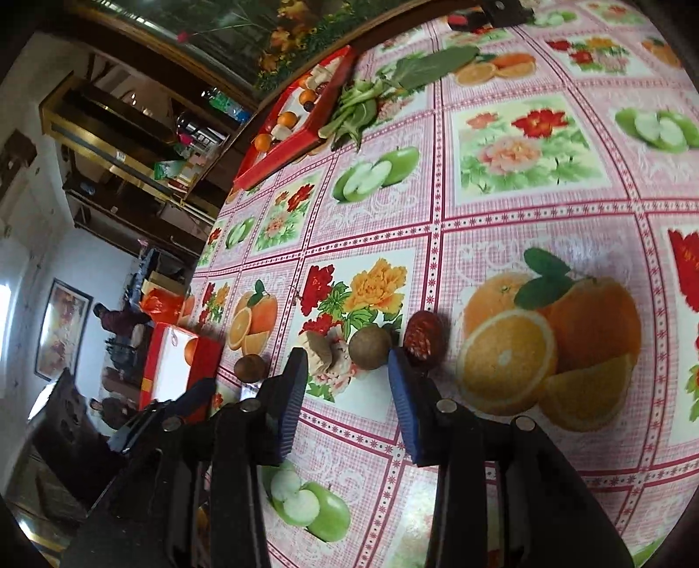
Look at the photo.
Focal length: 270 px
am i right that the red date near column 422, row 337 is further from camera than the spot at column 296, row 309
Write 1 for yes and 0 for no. 0
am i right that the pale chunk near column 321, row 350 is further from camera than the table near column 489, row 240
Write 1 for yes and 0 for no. 1
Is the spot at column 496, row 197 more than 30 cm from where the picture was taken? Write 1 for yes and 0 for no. 0
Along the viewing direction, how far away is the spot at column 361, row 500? 11.1 cm
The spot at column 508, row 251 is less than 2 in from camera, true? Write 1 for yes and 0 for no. 0
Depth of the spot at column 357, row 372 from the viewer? 14.8 cm
